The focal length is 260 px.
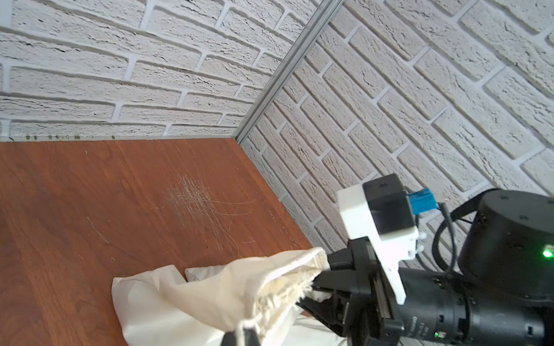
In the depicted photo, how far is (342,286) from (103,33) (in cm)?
45.6

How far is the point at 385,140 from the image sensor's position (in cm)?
66.1

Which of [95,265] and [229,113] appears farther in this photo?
[229,113]

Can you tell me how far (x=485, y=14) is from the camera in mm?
557

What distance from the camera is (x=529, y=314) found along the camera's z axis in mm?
225

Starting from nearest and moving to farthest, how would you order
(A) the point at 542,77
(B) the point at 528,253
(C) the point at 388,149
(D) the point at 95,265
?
(B) the point at 528,253
(D) the point at 95,265
(A) the point at 542,77
(C) the point at 388,149

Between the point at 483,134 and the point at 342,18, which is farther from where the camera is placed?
the point at 342,18

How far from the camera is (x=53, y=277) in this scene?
0.292m

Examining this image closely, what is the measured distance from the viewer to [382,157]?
666 mm

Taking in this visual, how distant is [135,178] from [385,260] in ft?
1.469

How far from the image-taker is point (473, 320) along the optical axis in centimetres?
22.3

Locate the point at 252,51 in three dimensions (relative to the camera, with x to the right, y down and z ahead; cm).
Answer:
(-6.1, -26.4, 62.7)

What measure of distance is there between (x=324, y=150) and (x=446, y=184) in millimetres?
278

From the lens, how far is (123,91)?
465mm

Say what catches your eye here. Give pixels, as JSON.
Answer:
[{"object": "cord", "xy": [242, 324]}]

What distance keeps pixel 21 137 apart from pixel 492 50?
85.2 centimetres

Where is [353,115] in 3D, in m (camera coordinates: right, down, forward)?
(0.186, -0.132, 0.693)

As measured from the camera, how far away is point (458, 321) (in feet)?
0.744
